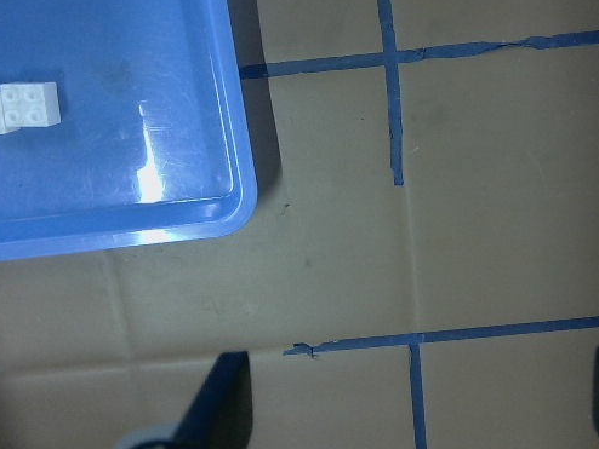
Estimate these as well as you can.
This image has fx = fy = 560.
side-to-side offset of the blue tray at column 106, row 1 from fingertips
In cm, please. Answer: left by 21.5
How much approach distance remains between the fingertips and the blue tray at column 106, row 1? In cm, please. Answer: 27.7
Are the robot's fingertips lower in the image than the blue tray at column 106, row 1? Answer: yes
